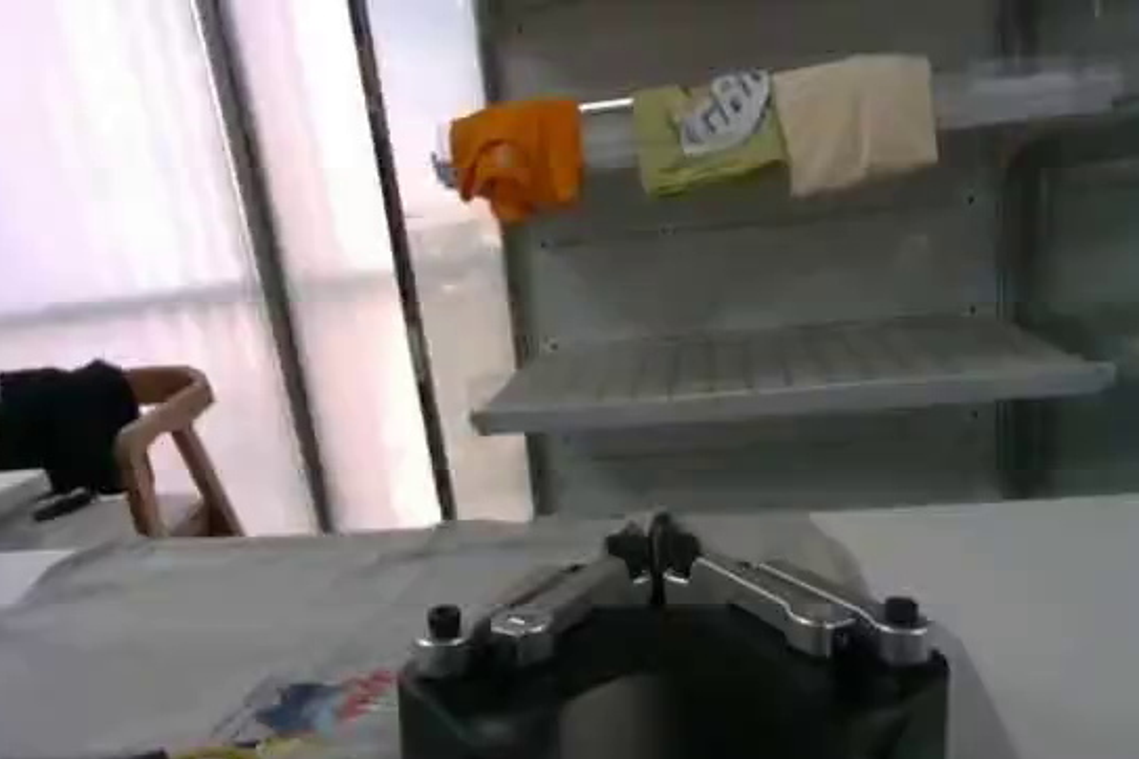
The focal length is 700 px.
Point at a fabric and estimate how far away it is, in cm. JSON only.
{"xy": [856, 103], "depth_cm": 87.8}
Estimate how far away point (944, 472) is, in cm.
132.8
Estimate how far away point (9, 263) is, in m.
1.833
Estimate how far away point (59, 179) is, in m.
1.752
